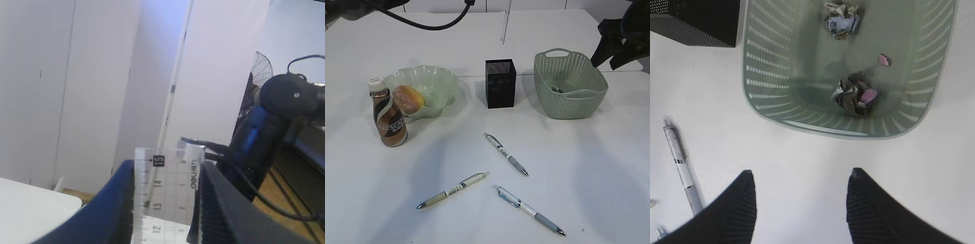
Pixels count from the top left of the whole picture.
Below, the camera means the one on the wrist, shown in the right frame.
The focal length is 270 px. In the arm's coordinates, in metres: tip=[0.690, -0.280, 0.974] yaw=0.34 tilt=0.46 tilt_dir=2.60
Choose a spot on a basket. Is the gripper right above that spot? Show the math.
Basket: at (844, 127)
Where the gripper would land: (844, 131)
Offset right in the image ≈ 0.007 m
Offset up in the image ≈ 0.010 m
Image right, in the arm's axes = (cos(yaw), sin(yaw)) = (cos(0.34), sin(0.34)) = (0.943, 0.333)
Image up, in the arm's axes = (-sin(yaw), cos(yaw)) = (-0.333, 0.943)
Move = offset right × image right + offset up × image up = 0.007 × (0.943, 0.333) + 0.010 × (-0.333, 0.943) = (0.003, 0.012) m
New position = tip + move = (0.690, -0.280) + (0.003, 0.012) = (0.693, -0.268) m
Distance to move = √(0.003² + 0.012²) = 0.012 m
Lined up (within 0.02 m)? 0.012 < 0.02, so yes
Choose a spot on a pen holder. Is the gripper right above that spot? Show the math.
Pen holder: at (686, 18)
Where the gripper would land: (844, 131)
Offset right in the image ≈ -0.134 m
Offset up in the image ≈ 0.107 m
Image right, in the arm's axes = (cos(yaw), sin(yaw)) = (cos(0.34), sin(0.34)) = (0.943, 0.333)
Image up, in the arm's axes = (-sin(yaw), cos(yaw)) = (-0.333, 0.943)
Move = offset right × image right + offset up × image up = -0.134 × (0.943, 0.333) + 0.107 × (-0.333, 0.943) = (-0.162, 0.056) m
New position = tip + move = (0.690, -0.280) + (-0.162, 0.056) = (0.528, -0.224) m
Distance to move = √((-0.162)² + 0.056²) = 0.171 m
Lined up (within 0.02 m)? 0.171 ≥ 0.02, so no
